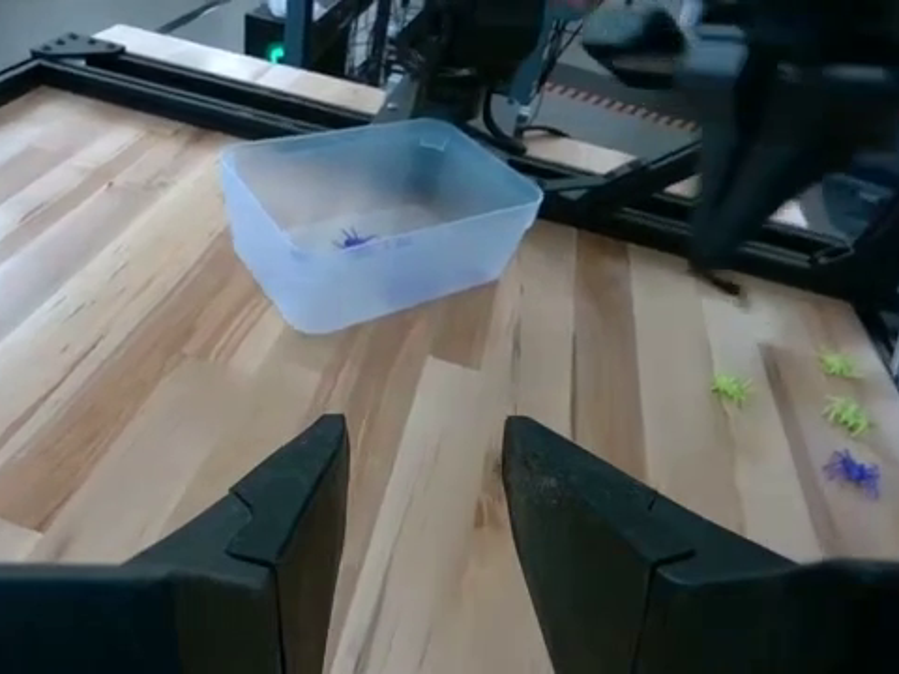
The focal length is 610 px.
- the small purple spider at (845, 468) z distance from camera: 0.351 m
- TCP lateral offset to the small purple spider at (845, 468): Right: 0.263 m
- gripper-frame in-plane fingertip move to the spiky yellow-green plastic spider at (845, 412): Right: 0.292 m and down: 0.120 m
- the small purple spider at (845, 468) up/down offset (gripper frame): Down: 0.134 m
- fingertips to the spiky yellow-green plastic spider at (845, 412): 0.405 m
